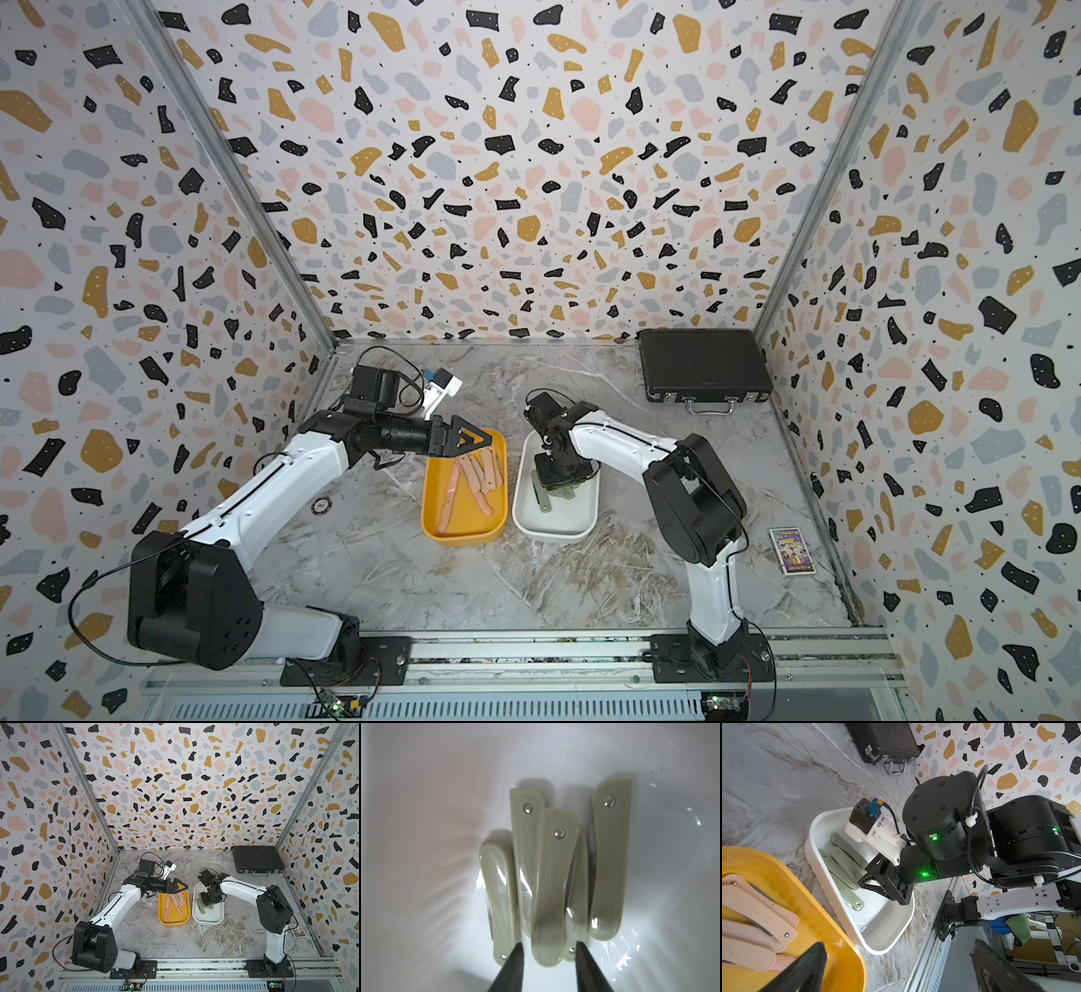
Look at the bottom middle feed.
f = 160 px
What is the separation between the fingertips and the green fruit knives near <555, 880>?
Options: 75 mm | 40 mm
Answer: 40 mm
